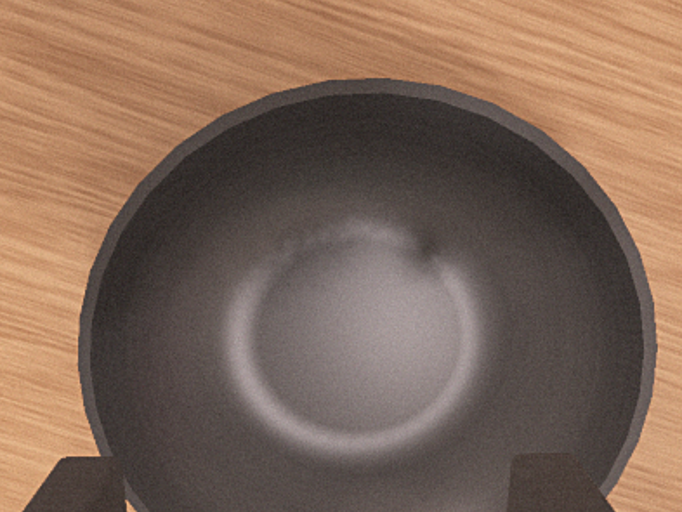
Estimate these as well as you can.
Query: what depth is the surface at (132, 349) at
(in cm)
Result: 16.5 centimetres
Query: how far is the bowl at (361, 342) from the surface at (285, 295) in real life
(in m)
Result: 0.025 metres
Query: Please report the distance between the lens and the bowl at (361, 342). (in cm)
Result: 18.4 centimetres
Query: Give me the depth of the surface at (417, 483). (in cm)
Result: 18.7 centimetres
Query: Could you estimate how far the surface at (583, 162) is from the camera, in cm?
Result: 17.8 centimetres
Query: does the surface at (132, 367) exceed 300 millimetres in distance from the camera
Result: no
